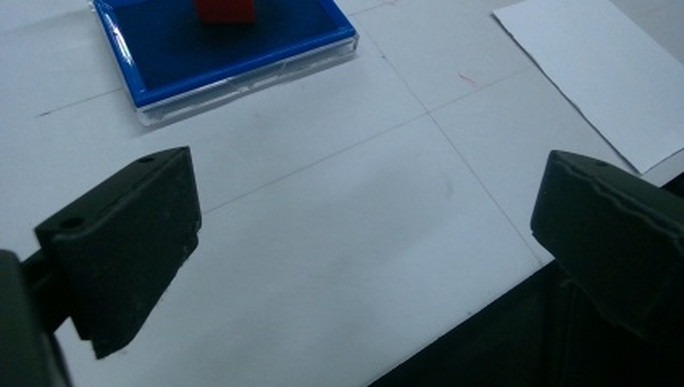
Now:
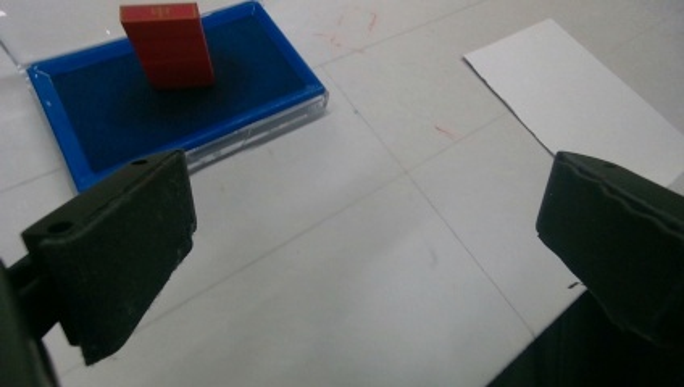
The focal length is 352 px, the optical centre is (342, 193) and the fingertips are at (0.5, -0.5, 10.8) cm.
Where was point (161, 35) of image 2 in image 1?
out of view
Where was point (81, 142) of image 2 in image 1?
[138, 65]
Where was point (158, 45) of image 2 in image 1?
out of view
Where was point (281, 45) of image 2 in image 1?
out of view
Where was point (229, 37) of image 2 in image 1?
out of view
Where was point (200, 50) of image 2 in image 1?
out of view
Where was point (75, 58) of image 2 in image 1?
out of view
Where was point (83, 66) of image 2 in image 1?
[140, 2]
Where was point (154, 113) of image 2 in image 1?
[200, 44]
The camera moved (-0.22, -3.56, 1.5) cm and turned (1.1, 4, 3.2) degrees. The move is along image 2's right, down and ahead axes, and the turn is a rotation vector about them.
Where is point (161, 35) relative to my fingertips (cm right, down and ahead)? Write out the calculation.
In image 1: out of view, so can't triangulate
Estimated depth ≈ 16.1 cm
Right of the camera = (x − centre x) × depth / focal length = (161 − 342) × 16.1 / 352 = -8.3 cm
Down from the camera = (y − centre y) × depth / focal length = (35 − 193) × 16.1 / 352 = -7.2 cm
Offset = (right, down, depth) − fingertips = (-8.3, -7.2, 16.1) − (0.5, -0.5, 10.8) = (-8.8, -6.7, 5.3) cm
Between the fingers? no
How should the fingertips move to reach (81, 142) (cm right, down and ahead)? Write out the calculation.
In image 1: (138, 65)
Lens distortion: small
Without the rotation = (138, 65) rotated by (-1.1, -4, -3.2) degrees = (98, 80)
Shift in y = 80 − 142 = -62 px
Pixels from centre = 80 − 193 = -113 px
Depth = (focal length × move down − pixels from centre × move ahead) / shift = (352 × (-3.56) − (-113) × 1.5) / (-62) = (-1253.12 − (-169.5)) / (-62) = -1083.62 / (-62) = 17.5 cm
Right of the camera ≈ -13.2 cm
Down from the camera ≈ -2.6 cm
Offset = (right, down, depth) − fingertips = (-13.2, -2.6, 17.5) − (0.5, -0.5, 10.8) = (-13.7, -2.1, 6.7) cm
Between the fingers? no
